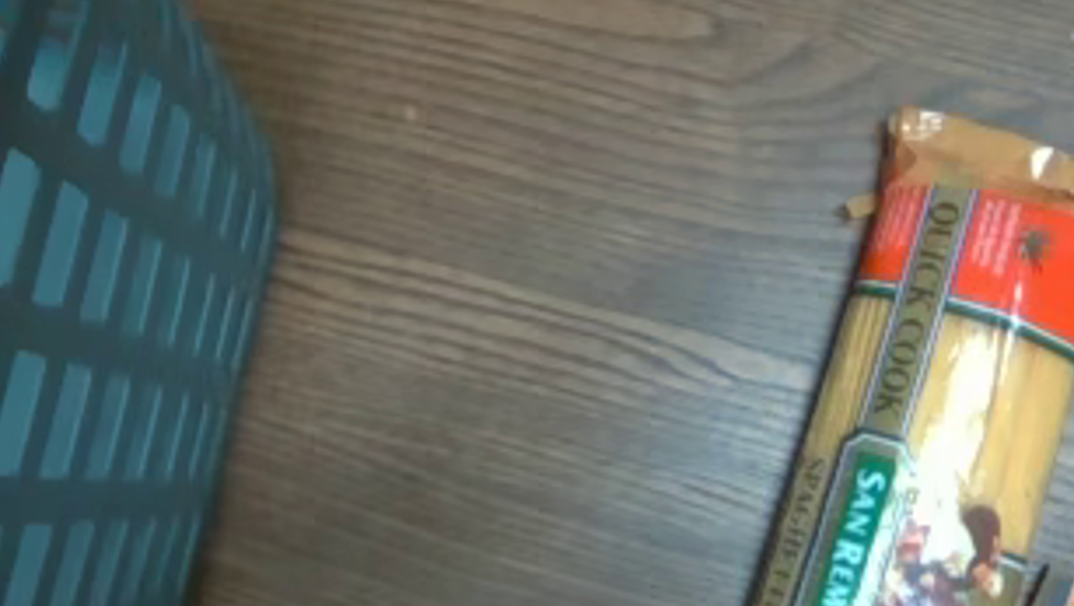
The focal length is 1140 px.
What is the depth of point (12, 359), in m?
0.234
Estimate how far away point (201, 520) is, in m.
0.382
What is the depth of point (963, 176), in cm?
40.6
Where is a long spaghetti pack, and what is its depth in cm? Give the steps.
Location: (886, 600)
Edges: (779, 522), (1027, 597)
Size in the image = √((1027 − 779)² + (597 − 522)²) = 259 px
Real size ≈ 8.6 cm
Distance = focal length × real size ÷ size in the image = 1140 × 8.6 ÷ 259 = 37.9 cm
